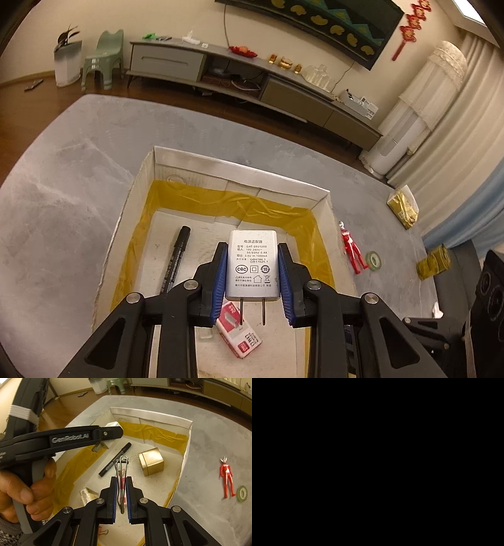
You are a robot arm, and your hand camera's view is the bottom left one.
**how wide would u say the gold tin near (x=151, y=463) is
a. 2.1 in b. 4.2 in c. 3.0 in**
a.

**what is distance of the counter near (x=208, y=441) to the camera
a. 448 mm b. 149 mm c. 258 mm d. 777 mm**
c.

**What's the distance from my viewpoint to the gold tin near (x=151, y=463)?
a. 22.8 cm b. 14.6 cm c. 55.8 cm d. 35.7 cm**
a.

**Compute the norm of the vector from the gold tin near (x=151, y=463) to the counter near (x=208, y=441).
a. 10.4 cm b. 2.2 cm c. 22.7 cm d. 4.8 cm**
c.

